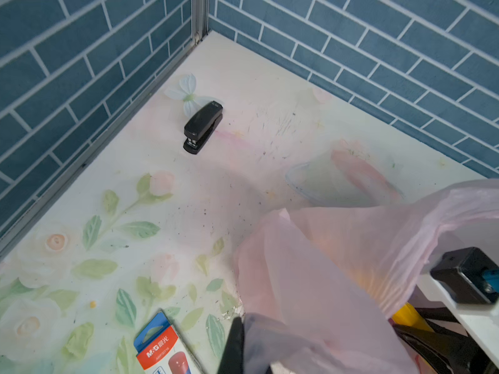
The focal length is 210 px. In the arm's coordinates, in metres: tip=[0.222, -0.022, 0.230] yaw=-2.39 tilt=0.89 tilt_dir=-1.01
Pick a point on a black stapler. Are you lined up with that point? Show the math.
Black stapler: pixel (203, 128)
Going straight down, the gripper lands at: (203, 309)
Error right in the picture: about -0.020 m
Error up in the picture: about 0.267 m
Picture right, in the arm's axes = (cos(yaw), sin(yaw)) = (cos(-2.39), sin(-2.39)) = (-0.731, -0.683)
Picture up, in the arm's axes = (-sin(yaw), cos(yaw)) = (0.683, -0.731)
Move = error right * picture right + error up * picture up = -0.020 * (-0.731, -0.683) + 0.267 * (0.683, -0.731) = (0.197, -0.182) m
New position = tip + move = (0.222, -0.022) + (0.197, -0.182) = (0.419, -0.204) m
Distance to move = sqrt(0.197^2 + (-0.182)^2) = 0.268 m
Lined up (within 0.02 m)? 0.268 >= 0.02, so no
